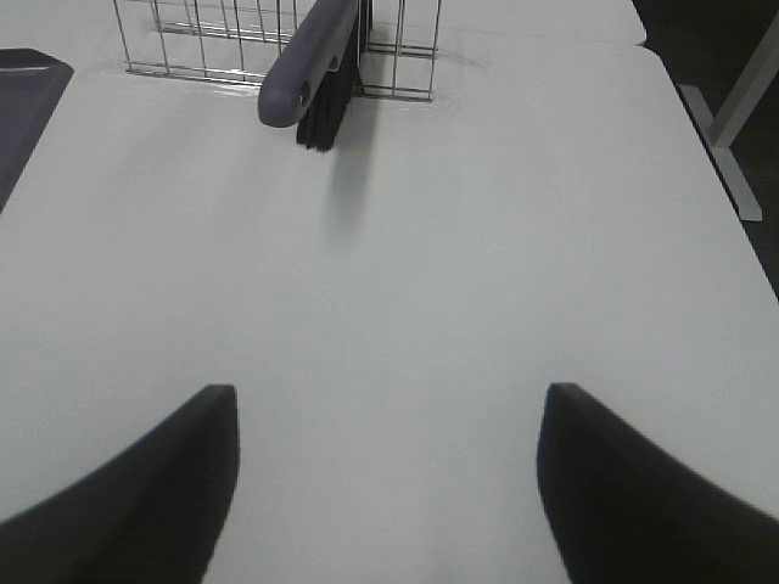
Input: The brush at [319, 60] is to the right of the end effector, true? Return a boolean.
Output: False
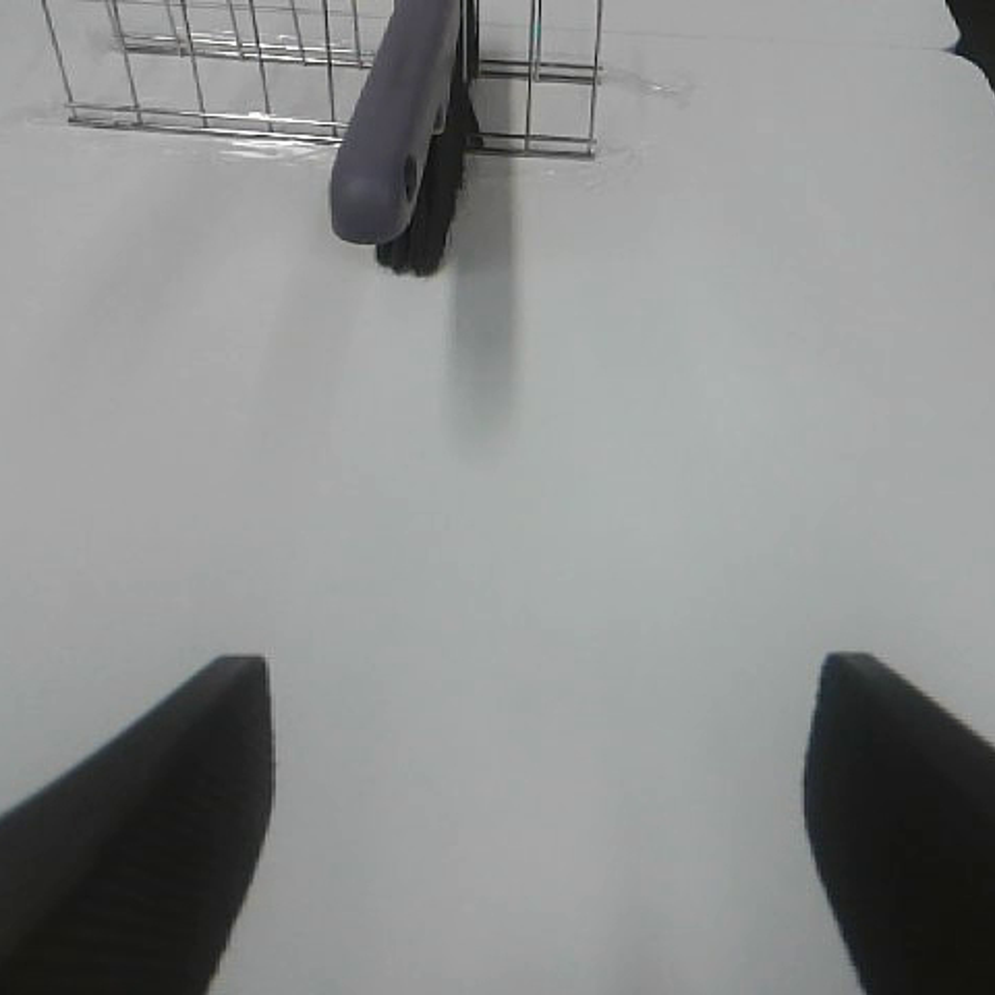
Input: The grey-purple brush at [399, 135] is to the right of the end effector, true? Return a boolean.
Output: False
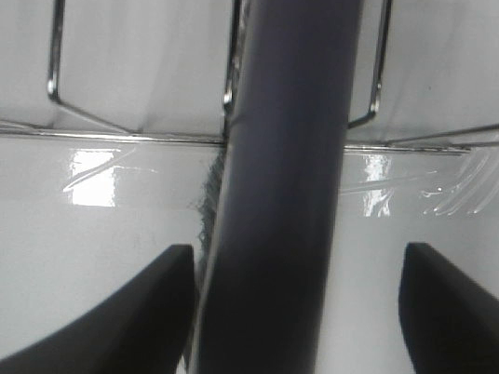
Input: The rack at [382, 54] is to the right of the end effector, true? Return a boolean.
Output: True
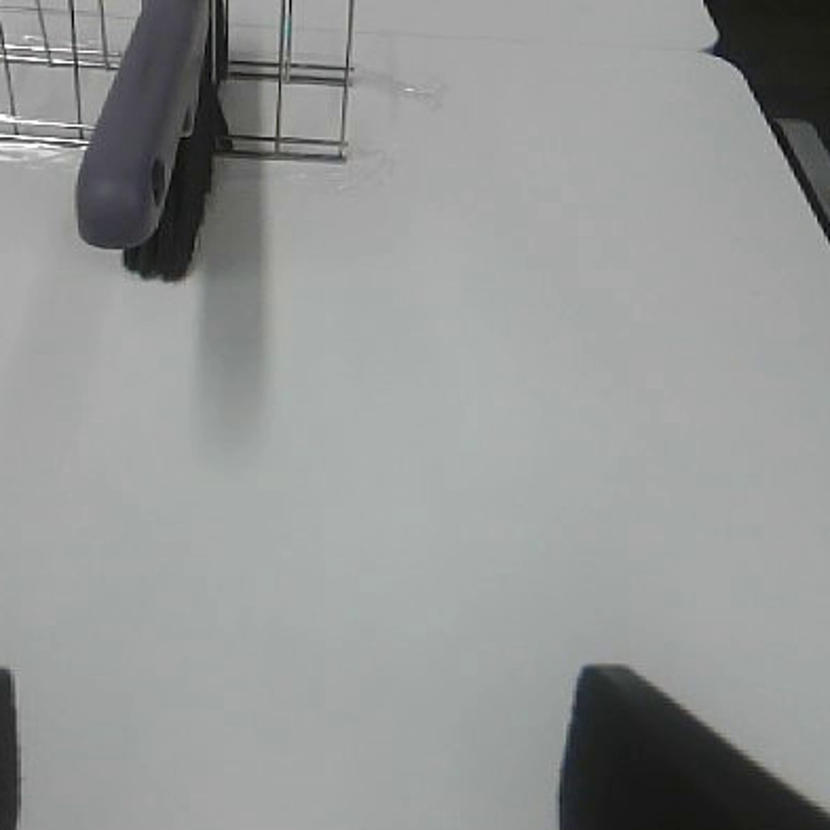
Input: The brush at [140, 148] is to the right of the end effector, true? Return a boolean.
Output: False
